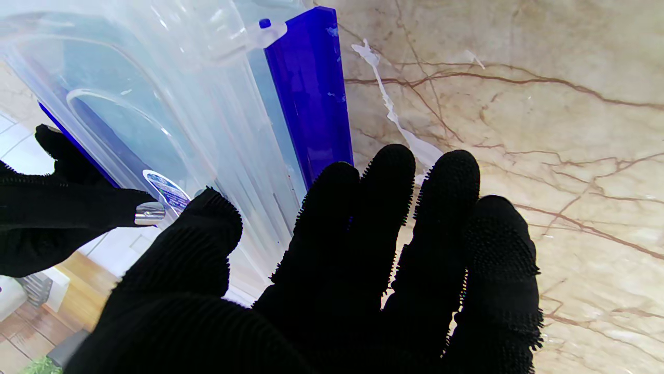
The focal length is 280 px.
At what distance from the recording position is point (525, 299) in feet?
0.28

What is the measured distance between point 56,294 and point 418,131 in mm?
602

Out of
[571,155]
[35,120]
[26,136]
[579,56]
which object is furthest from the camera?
[26,136]

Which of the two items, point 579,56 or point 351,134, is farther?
point 351,134

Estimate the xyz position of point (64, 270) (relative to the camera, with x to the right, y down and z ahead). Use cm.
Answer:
(-43.9, 12.4, 47.2)

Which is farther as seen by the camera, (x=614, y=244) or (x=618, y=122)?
(x=614, y=244)

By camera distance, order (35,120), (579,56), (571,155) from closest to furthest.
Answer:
(579,56), (571,155), (35,120)

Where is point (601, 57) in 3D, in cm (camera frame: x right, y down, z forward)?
(8.4, -4.2, 8.4)

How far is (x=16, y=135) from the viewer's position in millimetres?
575

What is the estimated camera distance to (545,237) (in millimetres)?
140

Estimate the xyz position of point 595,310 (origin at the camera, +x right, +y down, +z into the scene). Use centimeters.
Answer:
(15.2, 6.3, 15.6)

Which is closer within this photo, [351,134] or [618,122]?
[618,122]

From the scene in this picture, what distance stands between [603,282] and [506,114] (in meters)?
0.11

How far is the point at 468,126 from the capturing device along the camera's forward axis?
0.12 m

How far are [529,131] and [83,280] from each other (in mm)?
623

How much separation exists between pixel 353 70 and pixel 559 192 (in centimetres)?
10.4

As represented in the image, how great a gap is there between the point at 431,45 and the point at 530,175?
2.75 inches

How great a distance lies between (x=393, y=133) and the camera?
0.464ft

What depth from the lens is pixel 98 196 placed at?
152mm

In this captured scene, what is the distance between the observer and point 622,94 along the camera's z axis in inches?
3.45

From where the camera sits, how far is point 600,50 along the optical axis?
0.08 m

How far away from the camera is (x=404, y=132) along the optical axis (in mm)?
138

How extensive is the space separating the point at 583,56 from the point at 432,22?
48 mm
